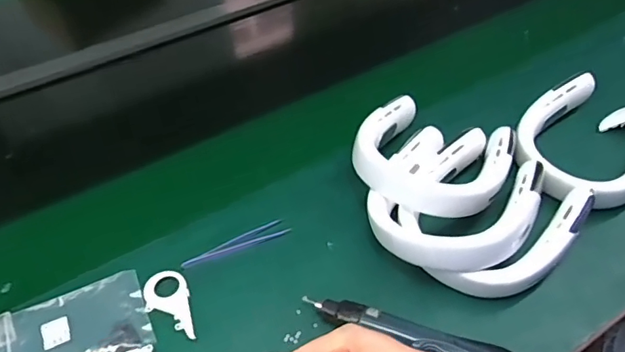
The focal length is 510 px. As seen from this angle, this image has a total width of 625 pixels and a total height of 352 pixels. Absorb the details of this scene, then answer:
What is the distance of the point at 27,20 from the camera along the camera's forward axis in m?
1.463

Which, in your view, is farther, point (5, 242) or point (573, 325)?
point (5, 242)

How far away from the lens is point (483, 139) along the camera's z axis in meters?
0.662

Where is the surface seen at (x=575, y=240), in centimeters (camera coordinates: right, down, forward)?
(31.3, 7.7, 56.7)

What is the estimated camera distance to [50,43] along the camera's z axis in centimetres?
151.5

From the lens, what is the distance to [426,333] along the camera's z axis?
0.486 meters

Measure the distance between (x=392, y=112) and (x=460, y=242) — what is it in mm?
228

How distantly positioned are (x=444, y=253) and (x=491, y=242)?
5.2 centimetres

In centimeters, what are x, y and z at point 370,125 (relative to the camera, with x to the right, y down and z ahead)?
(7.5, -6.0, 63.3)

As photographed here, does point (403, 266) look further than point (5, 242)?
No

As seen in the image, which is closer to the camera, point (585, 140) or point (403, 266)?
point (403, 266)

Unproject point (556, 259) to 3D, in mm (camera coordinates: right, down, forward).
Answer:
(280, 96, 548)

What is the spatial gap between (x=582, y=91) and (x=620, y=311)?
34.1 centimetres

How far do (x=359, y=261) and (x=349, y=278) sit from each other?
0.078ft

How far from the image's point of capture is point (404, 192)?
59.3cm

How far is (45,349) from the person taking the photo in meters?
0.543

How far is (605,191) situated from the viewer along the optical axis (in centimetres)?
59.6

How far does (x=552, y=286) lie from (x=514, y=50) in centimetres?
50.0

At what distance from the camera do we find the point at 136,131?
5.364 feet

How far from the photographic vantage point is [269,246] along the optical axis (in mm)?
619
